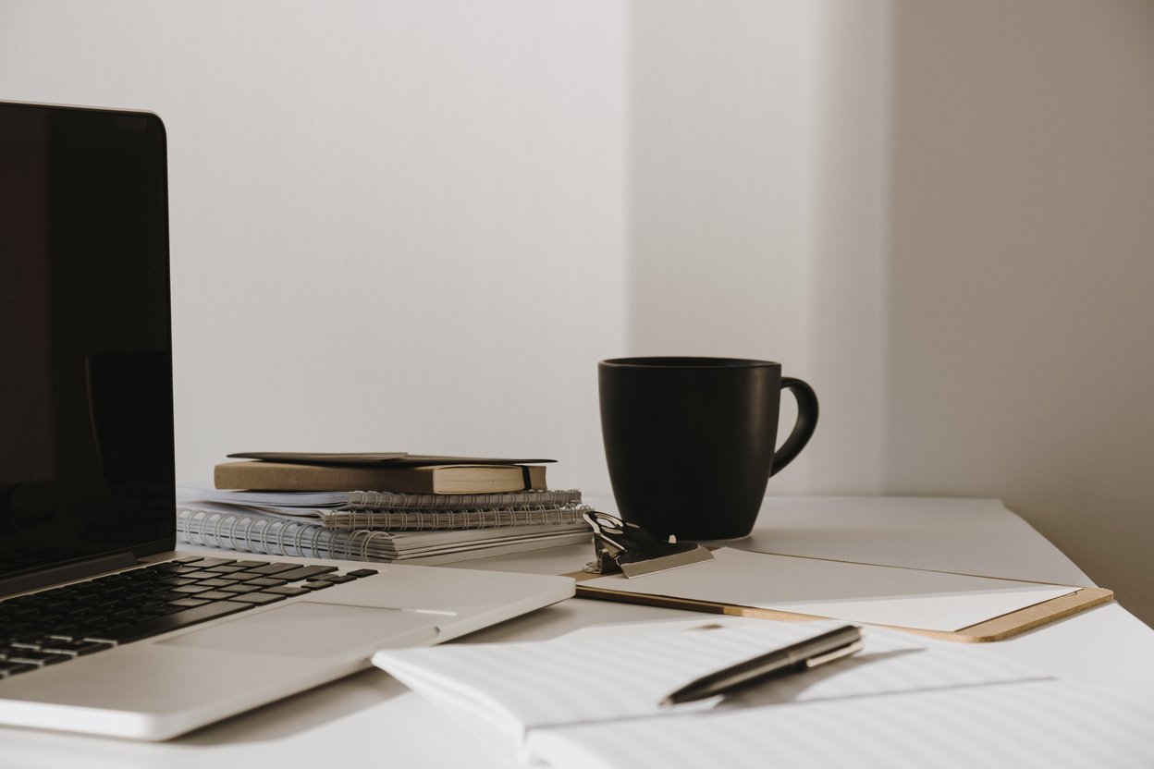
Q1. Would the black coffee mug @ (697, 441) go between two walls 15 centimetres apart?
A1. yes

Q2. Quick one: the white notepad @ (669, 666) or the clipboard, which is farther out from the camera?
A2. the clipboard

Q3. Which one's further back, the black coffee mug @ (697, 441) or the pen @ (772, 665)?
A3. the black coffee mug

